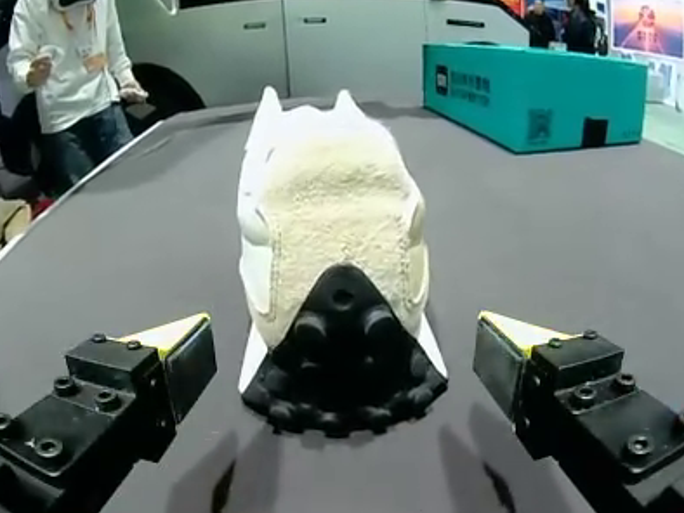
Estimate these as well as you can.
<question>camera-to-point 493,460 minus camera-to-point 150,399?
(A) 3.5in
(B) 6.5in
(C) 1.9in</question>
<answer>C</answer>
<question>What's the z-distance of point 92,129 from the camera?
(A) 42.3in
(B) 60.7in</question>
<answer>A</answer>
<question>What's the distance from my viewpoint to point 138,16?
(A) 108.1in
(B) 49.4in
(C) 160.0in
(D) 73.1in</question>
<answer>D</answer>
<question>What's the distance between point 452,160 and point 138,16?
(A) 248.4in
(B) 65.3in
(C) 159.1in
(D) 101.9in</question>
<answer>D</answer>
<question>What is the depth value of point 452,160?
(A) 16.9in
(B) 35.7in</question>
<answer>A</answer>
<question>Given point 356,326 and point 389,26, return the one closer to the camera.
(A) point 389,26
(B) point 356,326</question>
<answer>B</answer>
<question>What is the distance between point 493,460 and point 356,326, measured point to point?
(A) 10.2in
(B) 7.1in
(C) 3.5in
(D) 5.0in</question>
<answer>C</answer>
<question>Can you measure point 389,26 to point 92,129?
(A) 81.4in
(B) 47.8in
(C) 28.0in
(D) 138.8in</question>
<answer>A</answer>
